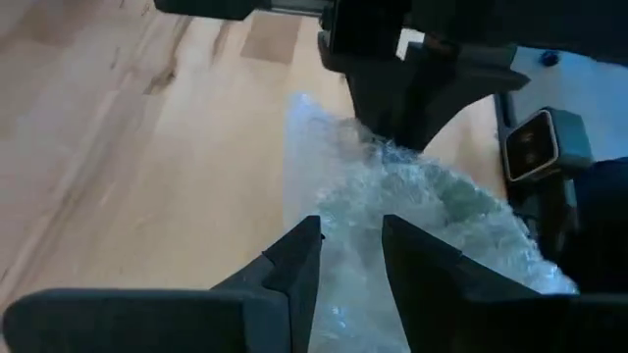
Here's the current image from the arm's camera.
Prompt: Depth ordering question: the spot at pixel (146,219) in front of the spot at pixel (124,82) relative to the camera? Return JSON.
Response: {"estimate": true}

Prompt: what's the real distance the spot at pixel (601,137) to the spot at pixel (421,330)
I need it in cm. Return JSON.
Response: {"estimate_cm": 156.3}

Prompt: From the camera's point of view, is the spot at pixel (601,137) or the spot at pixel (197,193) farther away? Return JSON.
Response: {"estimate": "spot at pixel (601,137)"}

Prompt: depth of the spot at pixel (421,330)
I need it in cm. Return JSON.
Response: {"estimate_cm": 7.8}

